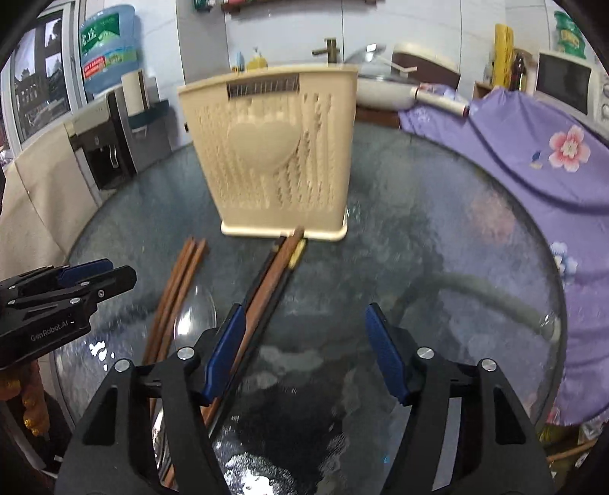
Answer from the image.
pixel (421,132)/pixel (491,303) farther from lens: pixel (421,132)
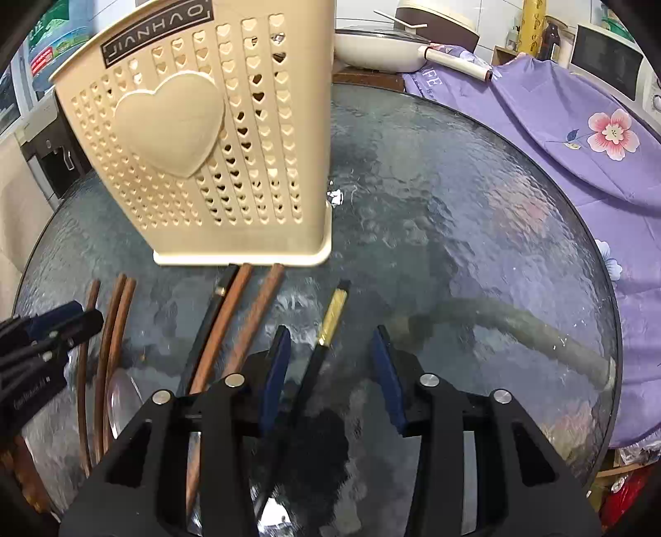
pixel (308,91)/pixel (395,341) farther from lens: pixel (395,341)
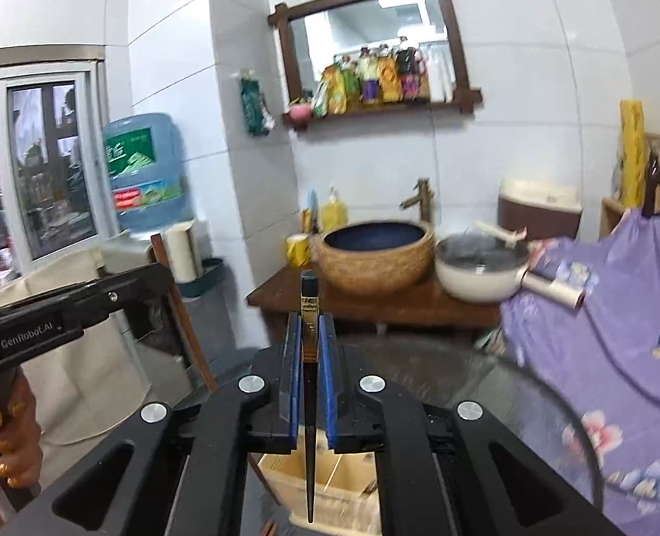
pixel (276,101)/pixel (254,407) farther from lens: pixel (276,101)
